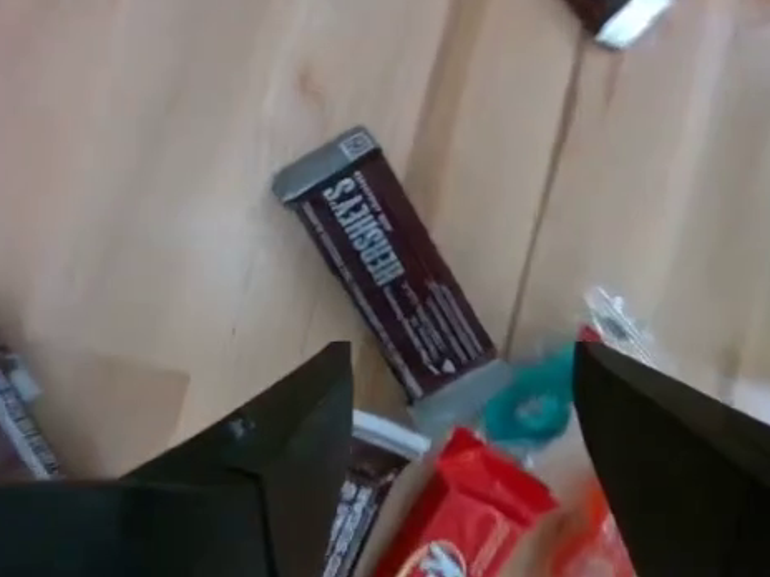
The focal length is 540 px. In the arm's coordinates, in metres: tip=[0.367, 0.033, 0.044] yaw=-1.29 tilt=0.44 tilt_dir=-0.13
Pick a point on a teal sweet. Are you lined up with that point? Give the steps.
Teal sweet: at (538, 397)
Going straight down, the gripper lands at: (434, 350)
Gap right in the picture ≈ 0.033 m
Gap up in the picture ≈ -0.015 m
Picture right, in the arm's axes = (cos(yaw), sin(yaw)) = (cos(-1.29), sin(-1.29)) = (0.277, -0.961)
Picture up, in the arm's axes = (-sin(yaw), cos(yaw)) = (0.961, 0.277)
Move = gap right * picture right + gap up * picture up = 0.033 * (0.277, -0.961) + (-0.015) * (0.961, 0.277) = (-0.005, -0.036) m
Target = tip + move = (0.367, 0.033) + (-0.005, -0.036) = (0.362, -0.003) m
Distance to move = sqrt((-0.005)^2 + (-0.036)^2) = 0.036 m
Lined up (within 0.02 m)? 0.036 >= 0.02, so no
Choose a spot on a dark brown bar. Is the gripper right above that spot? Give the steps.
Dark brown bar: at (389, 286)
Going straight down, the gripper lands at: (434, 350)
Gap right in the picture ≈ -0.013 m
Gap up in the picture ≈ 0.018 m
Picture right, in the arm's axes = (cos(yaw), sin(yaw)) = (cos(-1.29), sin(-1.29)) = (0.277, -0.961)
Picture up, in the arm's axes = (-sin(yaw), cos(yaw)) = (0.961, 0.277)
Move = gap right * picture right + gap up * picture up = -0.013 * (0.277, -0.961) + 0.018 * (0.961, 0.277) = (0.014, 0.017) m
Target = tip + move = (0.367, 0.033) + (0.014, 0.017) = (0.381, 0.050) m
Distance to move = sqrt(0.014^2 + 0.017^2) = 0.022 m
Lined up (within 0.02 m)? 0.022 >= 0.02, so no
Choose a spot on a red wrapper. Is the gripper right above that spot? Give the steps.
Red wrapper: at (463, 501)
Going straight down, the gripper lands at: (434, 350)
Gap right in the picture ≈ 0.008 m
Gap up in the picture ≈ -0.043 m
Picture right, in the arm's axes = (cos(yaw), sin(yaw)) = (cos(-1.29), sin(-1.29)) = (0.277, -0.961)
Picture up, in the arm's axes = (-sin(yaw), cos(yaw)) = (0.961, 0.277)
Move = gap right * picture right + gap up * picture up = 0.008 * (0.277, -0.961) + (-0.043) * (0.961, 0.277) = (-0.039, -0.020) m
Target = tip + move = (0.367, 0.033) + (-0.039, -0.020) = (0.328, 0.013) m
Distance to move = sqrt((-0.039)^2 + (-0.020)^2) = 0.044 m
Lined up (within 0.02 m)? 0.044 >= 0.02, so no
